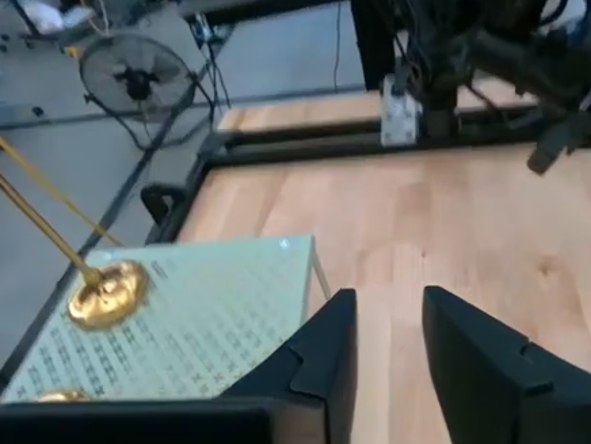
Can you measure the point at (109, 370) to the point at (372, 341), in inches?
Roughly 9.3 inches.
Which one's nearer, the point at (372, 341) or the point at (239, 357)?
The point at (239, 357) is closest.
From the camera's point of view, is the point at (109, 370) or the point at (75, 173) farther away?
The point at (75, 173).
